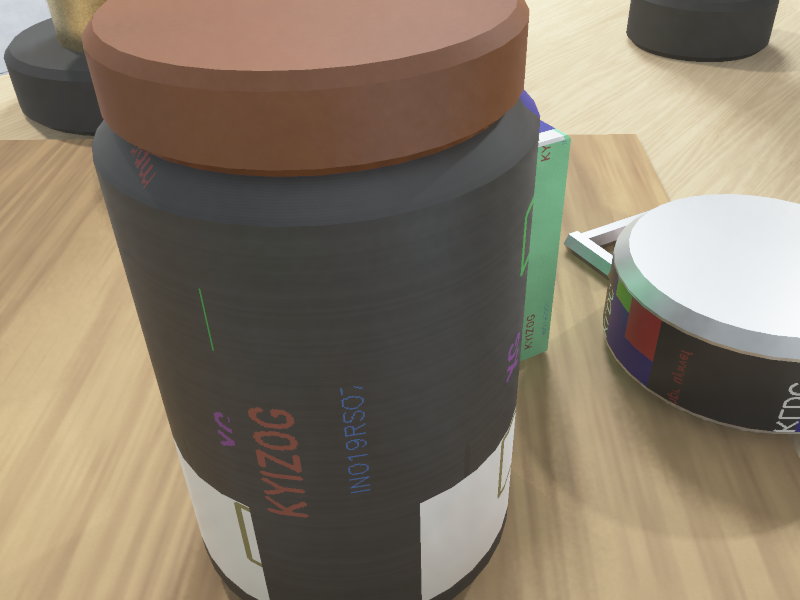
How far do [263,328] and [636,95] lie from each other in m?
0.37

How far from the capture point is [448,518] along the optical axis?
0.502ft

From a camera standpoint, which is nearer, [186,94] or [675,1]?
[186,94]

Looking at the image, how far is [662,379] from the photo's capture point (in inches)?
8.65

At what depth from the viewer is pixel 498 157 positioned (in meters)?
0.12

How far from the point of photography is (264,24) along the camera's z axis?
0.11 m

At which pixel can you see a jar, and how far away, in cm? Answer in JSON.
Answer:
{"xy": [327, 274], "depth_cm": 11.0}

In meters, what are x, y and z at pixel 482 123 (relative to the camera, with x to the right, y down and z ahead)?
(0.012, -0.026, 0.112)

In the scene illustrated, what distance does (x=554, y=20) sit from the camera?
54.5cm

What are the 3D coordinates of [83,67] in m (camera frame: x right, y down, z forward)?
(-0.160, -0.118, 0.387)

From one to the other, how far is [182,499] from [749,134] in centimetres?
32.4

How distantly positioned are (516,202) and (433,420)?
0.04 m

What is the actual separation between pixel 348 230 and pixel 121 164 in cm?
3.9

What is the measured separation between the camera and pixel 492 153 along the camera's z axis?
0.12m

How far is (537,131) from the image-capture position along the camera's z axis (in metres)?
0.13

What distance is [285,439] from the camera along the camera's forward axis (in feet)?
0.43

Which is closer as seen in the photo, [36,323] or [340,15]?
[340,15]

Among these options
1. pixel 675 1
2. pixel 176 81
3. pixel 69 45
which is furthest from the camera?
pixel 675 1
